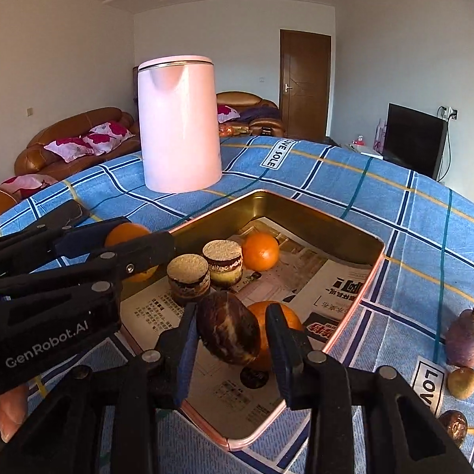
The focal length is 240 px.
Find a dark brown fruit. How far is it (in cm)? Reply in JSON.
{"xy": [227, 327], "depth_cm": 9.9}
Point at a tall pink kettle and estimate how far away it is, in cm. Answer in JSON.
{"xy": [176, 87], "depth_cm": 27.5}
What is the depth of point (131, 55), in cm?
309.2
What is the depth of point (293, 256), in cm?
23.8
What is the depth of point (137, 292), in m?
0.200
